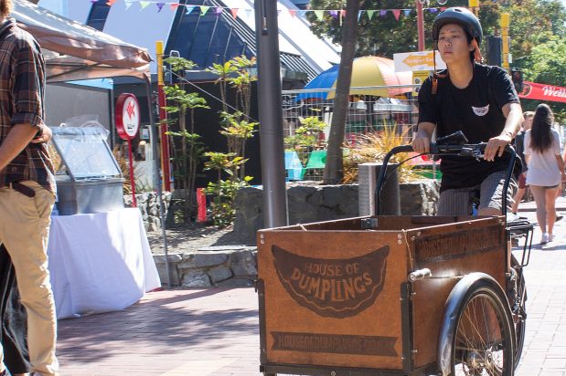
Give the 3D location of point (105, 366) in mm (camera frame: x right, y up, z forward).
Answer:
(-1140, -1149, 6749)

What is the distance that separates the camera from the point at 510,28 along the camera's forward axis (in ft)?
147

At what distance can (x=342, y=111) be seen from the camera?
43.4 ft

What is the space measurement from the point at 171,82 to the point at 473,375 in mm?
12857

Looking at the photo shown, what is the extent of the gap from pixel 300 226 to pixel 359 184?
6.61 m

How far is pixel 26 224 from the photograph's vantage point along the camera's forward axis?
17.4 feet

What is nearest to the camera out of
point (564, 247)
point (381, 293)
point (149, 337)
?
point (381, 293)

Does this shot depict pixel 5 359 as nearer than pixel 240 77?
Yes

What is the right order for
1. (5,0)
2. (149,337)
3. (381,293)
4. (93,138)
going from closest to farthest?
(381,293)
(5,0)
(149,337)
(93,138)

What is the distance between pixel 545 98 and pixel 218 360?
2544cm

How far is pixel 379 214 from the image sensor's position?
5.53 metres

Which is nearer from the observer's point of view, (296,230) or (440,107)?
(296,230)

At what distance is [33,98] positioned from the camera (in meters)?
5.25

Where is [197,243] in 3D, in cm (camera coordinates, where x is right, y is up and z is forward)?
(-105, -67, 1284)

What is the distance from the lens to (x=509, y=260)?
17.1 feet

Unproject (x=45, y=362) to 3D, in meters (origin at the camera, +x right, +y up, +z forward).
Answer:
(-1.26, -0.93, 5.55)

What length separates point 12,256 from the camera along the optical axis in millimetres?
5330

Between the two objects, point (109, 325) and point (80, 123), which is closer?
point (109, 325)

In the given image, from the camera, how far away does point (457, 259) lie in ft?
15.2

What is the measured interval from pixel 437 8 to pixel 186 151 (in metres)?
16.7

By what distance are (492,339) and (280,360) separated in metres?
1.03

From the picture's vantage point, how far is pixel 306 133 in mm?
16698

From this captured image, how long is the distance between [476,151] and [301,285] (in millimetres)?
1210
